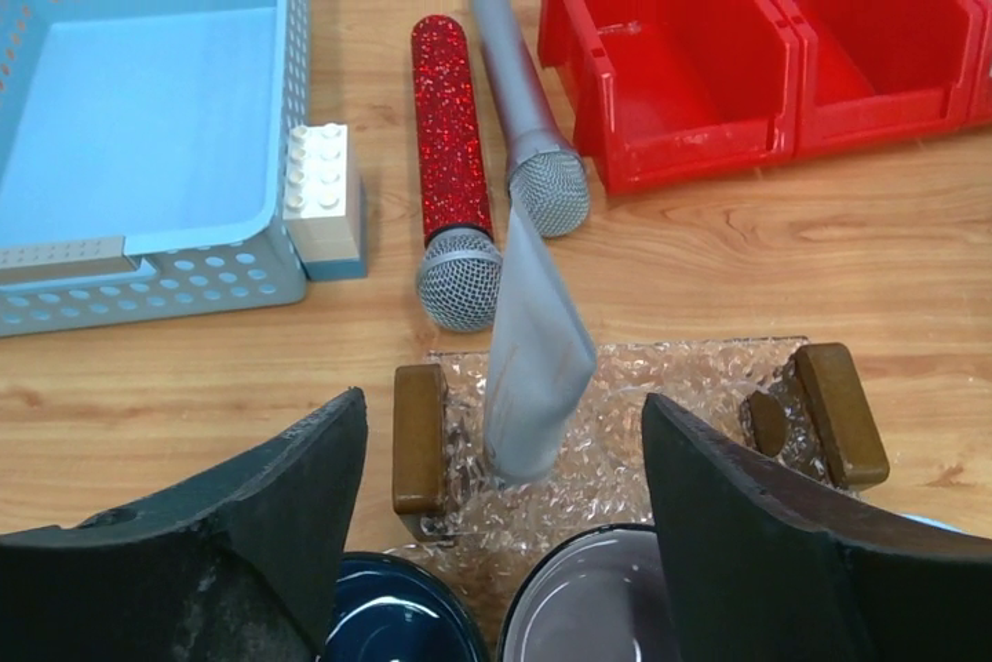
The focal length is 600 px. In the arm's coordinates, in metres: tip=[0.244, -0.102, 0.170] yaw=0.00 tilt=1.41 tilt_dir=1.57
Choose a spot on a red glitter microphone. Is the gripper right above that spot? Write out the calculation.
Red glitter microphone: at (460, 269)
Where the gripper would land: (500, 500)
Gap right in the picture ~ -0.020 m
Gap up in the picture ~ 0.116 m
Picture right, in the arm's axes = (cos(yaw), sin(yaw)) = (cos(0.00), sin(0.00)) = (1.000, 0.000)
Picture up, in the arm's axes = (-sin(yaw), cos(yaw)) = (0.000, 1.000)
Move = gap right * picture right + gap up * picture up = -0.020 * (1.000, 0.000) + 0.116 * (0.000, 1.000) = (-0.020, 0.116) m
New position = tip + move = (0.244, -0.102) + (-0.020, 0.116) = (0.224, 0.014) m
Distance to move = sqrt((-0.020)**2 + 0.116**2) = 0.118 m
Lined up (within 0.02 m)? 0.118 >= 0.02, so no
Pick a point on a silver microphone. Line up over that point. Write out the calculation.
Silver microphone: at (544, 168)
Where the gripper would land: (500, 500)
Gap right in the picture ~ 0.023 m
Gap up in the picture ~ 0.186 m
Picture right, in the arm's axes = (cos(yaw), sin(yaw)) = (cos(0.00), sin(0.00)) = (1.000, 0.000)
Picture up, in the arm's axes = (-sin(yaw), cos(yaw)) = (0.000, 1.000)
Move = gap right * picture right + gap up * picture up = 0.023 * (1.000, 0.000) + 0.186 * (0.000, 1.000) = (0.023, 0.186) m
New position = tip + move = (0.244, -0.102) + (0.023, 0.186) = (0.267, 0.084) m
Distance to move = sqrt(0.023**2 + 0.186**2) = 0.187 m
Lined up before moving (within 0.02 m)? 0.187 >= 0.02, so no
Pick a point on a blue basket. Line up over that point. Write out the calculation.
Blue basket: at (106, 109)
Where the gripper would land: (500, 500)
Gap right in the picture ~ -0.272 m
Gap up in the picture ~ 0.275 m
Picture right, in the arm's axes = (cos(yaw), sin(yaw)) = (cos(0.00), sin(0.00)) = (1.000, 0.000)
Picture up, in the arm's axes = (-sin(yaw), cos(yaw)) = (0.000, 1.000)
Move = gap right * picture right + gap up * picture up = -0.272 * (1.000, 0.000) + 0.275 * (0.000, 1.000) = (-0.272, 0.275) m
New position = tip + move = (0.244, -0.102) + (-0.272, 0.275) = (-0.028, 0.173) m
Distance to move = sqrt((-0.272)**2 + 0.275**2) = 0.387 m
Lined up before moving (within 0.02 m)? 0.387 >= 0.02, so no
